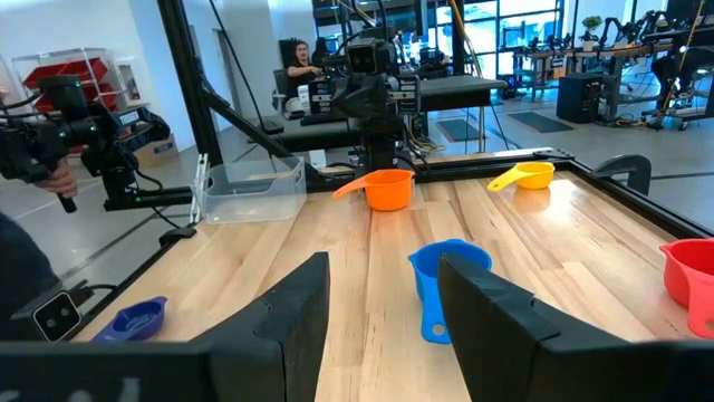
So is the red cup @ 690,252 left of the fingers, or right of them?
Going by the photo, right.
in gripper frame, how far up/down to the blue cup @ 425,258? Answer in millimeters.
You'd move 141 mm down.
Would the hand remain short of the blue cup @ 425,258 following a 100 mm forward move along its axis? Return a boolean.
true
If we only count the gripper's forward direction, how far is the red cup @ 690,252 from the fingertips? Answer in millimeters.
That'd be 220 mm.
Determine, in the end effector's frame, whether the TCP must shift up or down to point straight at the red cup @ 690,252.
It's down in the gripper's frame.
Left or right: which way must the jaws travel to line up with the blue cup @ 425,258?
Pretty sure it's right.
